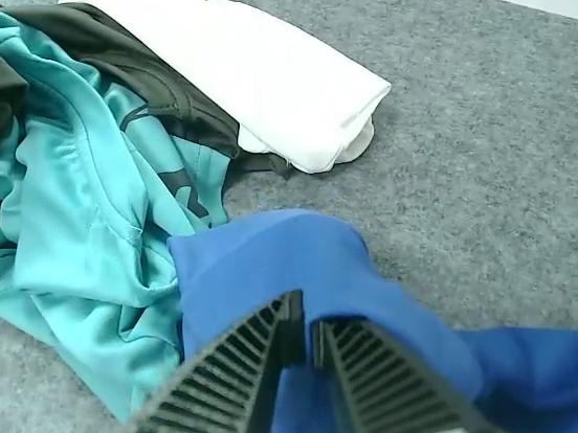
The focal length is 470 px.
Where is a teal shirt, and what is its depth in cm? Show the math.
Pixel: (98, 184)
Opposite edges: (114, 84), (114, 413)
Span in pixels = 413 - 84 = 329 px
True span ≈ 17.4 cm
Distance = focal length * true span / span in pixels = 470 * 17.4 / 329 = 24.9 cm
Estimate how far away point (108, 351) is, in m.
0.202
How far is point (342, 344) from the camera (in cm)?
11.3
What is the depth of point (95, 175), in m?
0.235
